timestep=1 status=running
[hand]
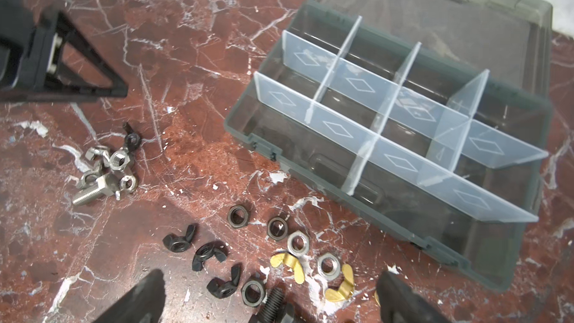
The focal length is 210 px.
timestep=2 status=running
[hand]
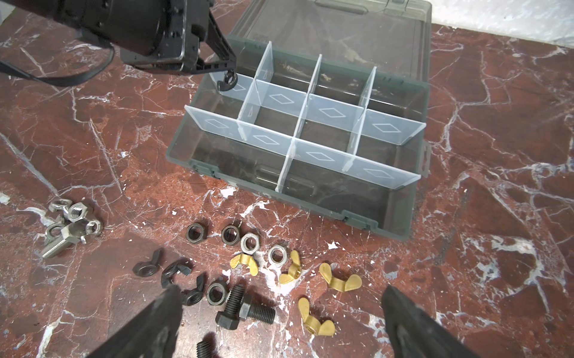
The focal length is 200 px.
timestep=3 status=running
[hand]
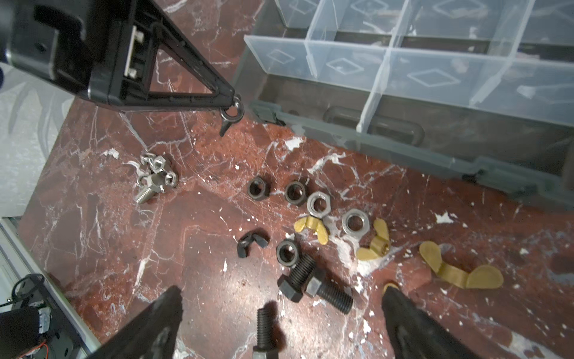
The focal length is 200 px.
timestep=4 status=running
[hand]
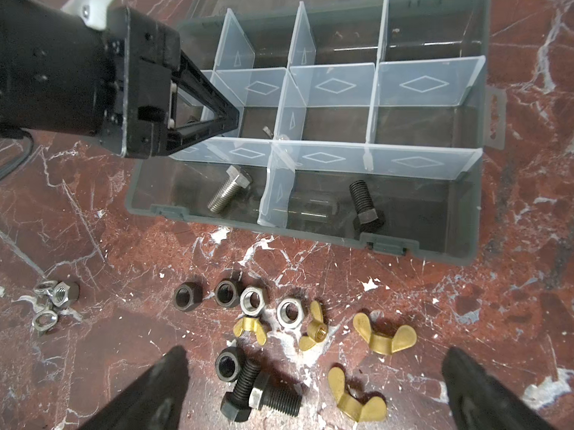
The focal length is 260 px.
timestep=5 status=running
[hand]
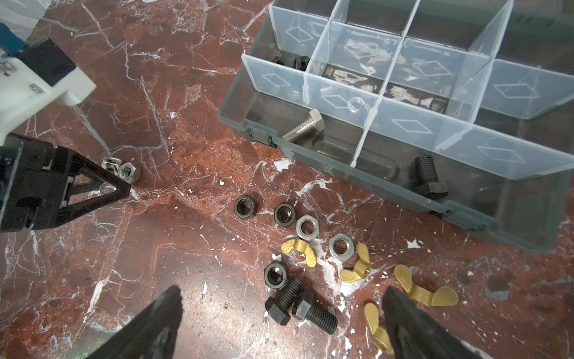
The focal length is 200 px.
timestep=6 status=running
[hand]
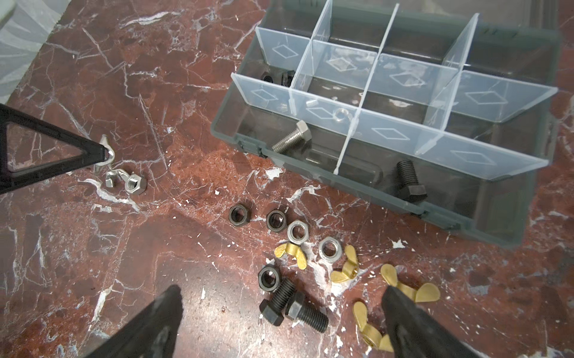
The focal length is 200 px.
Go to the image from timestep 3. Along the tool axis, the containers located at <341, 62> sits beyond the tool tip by 15.3 centimeters.
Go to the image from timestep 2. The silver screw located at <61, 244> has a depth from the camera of 26.2 centimeters.
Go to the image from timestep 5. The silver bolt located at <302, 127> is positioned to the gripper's right.
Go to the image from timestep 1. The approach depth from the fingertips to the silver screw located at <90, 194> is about 15.0 centimeters.
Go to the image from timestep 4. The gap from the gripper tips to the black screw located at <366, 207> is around 14.0 centimeters.
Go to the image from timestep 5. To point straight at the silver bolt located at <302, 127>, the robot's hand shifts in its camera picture up.
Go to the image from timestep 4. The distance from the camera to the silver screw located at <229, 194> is 25.7 centimeters.
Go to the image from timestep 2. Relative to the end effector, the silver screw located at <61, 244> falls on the left.
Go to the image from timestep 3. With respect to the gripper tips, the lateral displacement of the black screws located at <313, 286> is 3.1 centimeters right.
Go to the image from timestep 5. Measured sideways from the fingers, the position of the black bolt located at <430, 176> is 14.8 centimeters right.
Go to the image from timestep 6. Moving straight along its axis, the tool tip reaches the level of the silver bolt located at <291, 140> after 17.6 centimeters.
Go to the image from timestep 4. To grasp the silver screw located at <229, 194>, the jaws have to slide left.
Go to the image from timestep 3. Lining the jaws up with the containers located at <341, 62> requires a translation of 6.1 centimeters right and 9.5 centimeters up.
